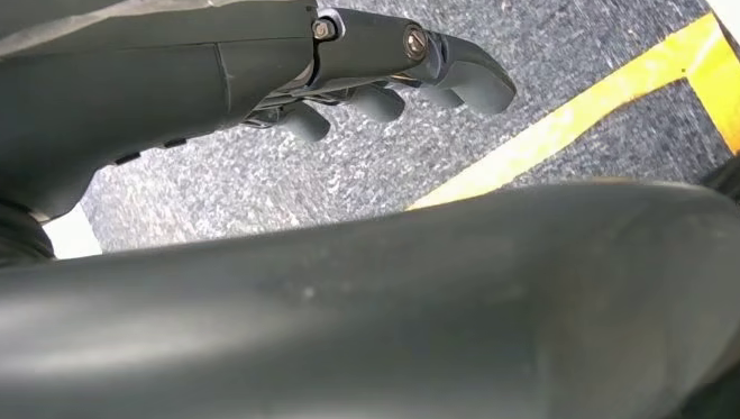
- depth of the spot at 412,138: 84 centimeters
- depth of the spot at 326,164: 97 centimeters
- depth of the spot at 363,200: 94 centimeters
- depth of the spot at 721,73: 58 centimeters
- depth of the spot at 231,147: 112 centimeters
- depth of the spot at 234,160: 112 centimeters
